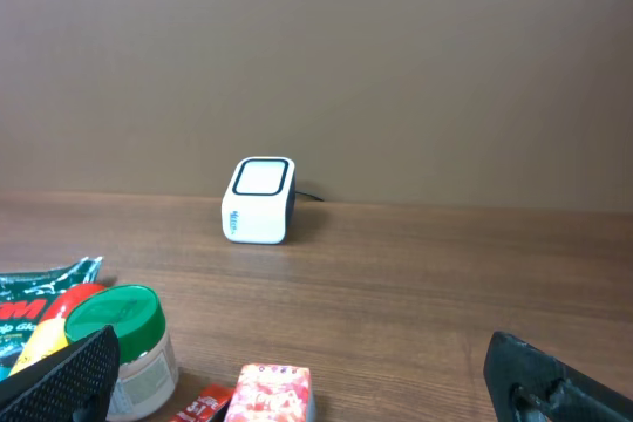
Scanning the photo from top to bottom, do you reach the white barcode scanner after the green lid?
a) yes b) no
b
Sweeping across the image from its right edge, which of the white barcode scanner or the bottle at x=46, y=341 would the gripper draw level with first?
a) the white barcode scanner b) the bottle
a
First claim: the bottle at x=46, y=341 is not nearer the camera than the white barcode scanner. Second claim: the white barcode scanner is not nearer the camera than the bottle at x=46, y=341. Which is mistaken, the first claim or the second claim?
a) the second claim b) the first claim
b
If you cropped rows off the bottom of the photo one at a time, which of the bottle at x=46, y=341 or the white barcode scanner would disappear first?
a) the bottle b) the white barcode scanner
a
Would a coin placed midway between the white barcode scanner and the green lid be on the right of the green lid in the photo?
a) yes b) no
a
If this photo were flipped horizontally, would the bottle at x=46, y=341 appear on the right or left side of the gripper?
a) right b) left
a
